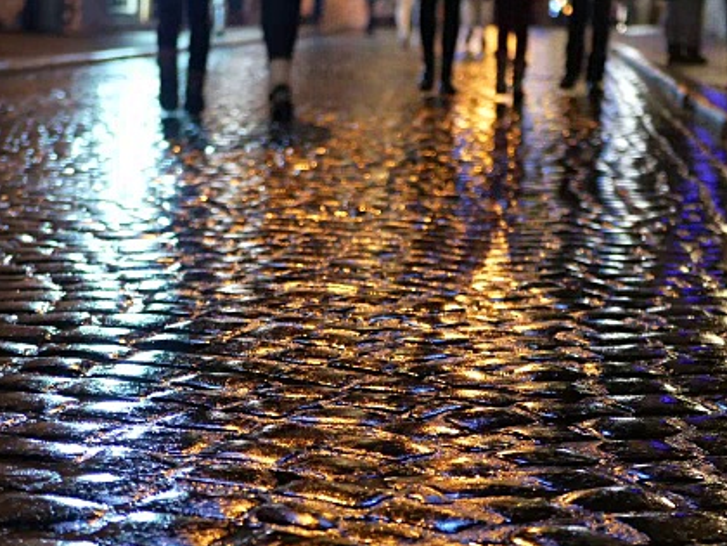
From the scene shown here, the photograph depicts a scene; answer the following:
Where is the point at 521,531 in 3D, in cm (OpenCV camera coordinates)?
(28, 46, 304)

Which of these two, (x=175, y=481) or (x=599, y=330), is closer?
(x=175, y=481)

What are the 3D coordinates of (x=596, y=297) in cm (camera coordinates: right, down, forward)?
(75, 8, 553)

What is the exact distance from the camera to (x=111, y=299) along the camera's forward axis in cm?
537

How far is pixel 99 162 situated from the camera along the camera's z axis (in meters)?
9.57

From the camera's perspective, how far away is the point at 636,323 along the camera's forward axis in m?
5.10

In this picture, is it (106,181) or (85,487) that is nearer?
(85,487)

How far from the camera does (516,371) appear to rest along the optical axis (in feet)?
14.4

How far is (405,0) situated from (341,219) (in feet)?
72.3

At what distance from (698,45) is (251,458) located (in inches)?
621

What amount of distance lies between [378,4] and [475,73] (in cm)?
3177

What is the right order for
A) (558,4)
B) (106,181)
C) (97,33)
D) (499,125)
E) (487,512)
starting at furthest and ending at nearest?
1. (558,4)
2. (97,33)
3. (499,125)
4. (106,181)
5. (487,512)

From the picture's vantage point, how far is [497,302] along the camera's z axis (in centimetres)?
543

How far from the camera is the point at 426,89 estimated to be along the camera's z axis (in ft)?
52.7

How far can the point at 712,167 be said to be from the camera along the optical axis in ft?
31.5

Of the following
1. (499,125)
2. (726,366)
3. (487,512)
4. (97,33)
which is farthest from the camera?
(97,33)

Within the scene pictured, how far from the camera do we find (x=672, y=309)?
5.34 metres

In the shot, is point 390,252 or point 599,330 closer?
point 599,330

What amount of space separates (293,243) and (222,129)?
5.24 meters

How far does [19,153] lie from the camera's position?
9993 mm

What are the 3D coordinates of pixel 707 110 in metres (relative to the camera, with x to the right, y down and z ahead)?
(2.48, -1.18, 12.34)

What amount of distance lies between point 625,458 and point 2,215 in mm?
4358

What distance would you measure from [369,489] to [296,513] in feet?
0.70
